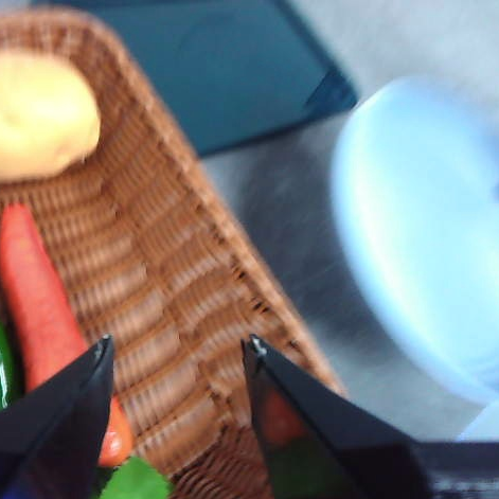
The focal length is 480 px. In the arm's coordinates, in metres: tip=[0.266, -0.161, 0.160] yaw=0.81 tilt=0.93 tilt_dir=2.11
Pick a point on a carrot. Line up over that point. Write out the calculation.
Carrot: at (49, 334)
Going straight down, the gripper lands at: (87, 450)
Gap right in the picture: about -0.029 m
Gap up in the picture: about 0.045 m
Picture right, in the arm's axes = (cos(yaw), sin(yaw)) = (cos(0.81), sin(0.81)) = (0.689, 0.724)
Picture up, in the arm's axes = (-sin(yaw), cos(yaw)) = (-0.724, 0.689)
Move = gap right * picture right + gap up * picture up = -0.029 * (0.689, 0.724) + 0.045 * (-0.724, 0.689) = (-0.053, 0.010) m
Target = tip + move = (0.266, -0.161) + (-0.053, 0.010) = (0.213, -0.151) m
Length of the move = sqrt((-0.053)^2 + 0.010^2) = 0.054 m
Lined up before the move (within 0.02 m)? 0.054 >= 0.02, so no
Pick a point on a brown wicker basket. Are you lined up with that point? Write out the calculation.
Brown wicker basket: at (162, 272)
Going straight down, the gripper lands at: (87, 450)
Gap right in the picture: about 0.033 m
Gap up in the picture: about 0.099 m
Picture right, in the arm's axes = (cos(yaw), sin(yaw)) = (cos(0.81), sin(0.81)) = (0.689, 0.724)
Picture up, in the arm's axes = (-sin(yaw), cos(yaw)) = (-0.724, 0.689)
Move = gap right * picture right + gap up * picture up = 0.033 * (0.689, 0.724) + 0.099 * (-0.724, 0.689) = (-0.049, 0.092) m
Target = tip + move = (0.266, -0.161) + (-0.049, 0.092) = (0.217, -0.069) m
Length of the move = sqrt((-0.049)^2 + 0.092^2) = 0.104 m
Lined up (within 0.02 m)? 0.104 >= 0.02, so no
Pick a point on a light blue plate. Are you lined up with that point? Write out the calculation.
Light blue plate: at (421, 164)
Going straight down, the gripper lands at: (87, 450)
Gap right in the picture: about 0.240 m
Gap up in the picture: about 0.220 m
Picture right, in the arm's axes = (cos(yaw), sin(yaw)) = (cos(0.81), sin(0.81)) = (0.689, 0.724)
Picture up, in the arm's axes = (-sin(yaw), cos(yaw)) = (-0.724, 0.689)
Move = gap right * picture right + gap up * picture up = 0.240 * (0.689, 0.724) + 0.220 * (-0.724, 0.689) = (0.006, 0.325) m
Target = tip + move = (0.266, -0.161) + (0.006, 0.325) = (0.272, 0.164) m
Length of the move = sqrt(0.006^2 + 0.325^2) = 0.325 m
Lined up (within 0.02 m)? 0.325 >= 0.02, so no
